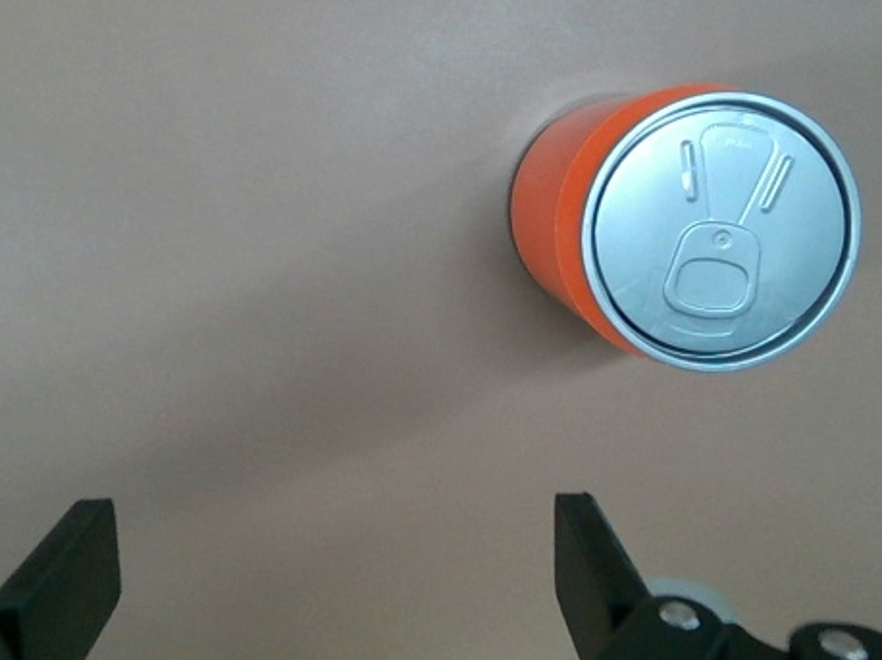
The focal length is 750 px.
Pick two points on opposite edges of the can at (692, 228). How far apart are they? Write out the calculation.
True size ≈ 23.4 cm
Endpoints: (513, 228), (859, 228)
Size in the image = 859 - 513 = 346 px
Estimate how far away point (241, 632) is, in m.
0.684
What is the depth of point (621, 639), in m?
0.100
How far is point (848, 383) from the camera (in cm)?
64.9
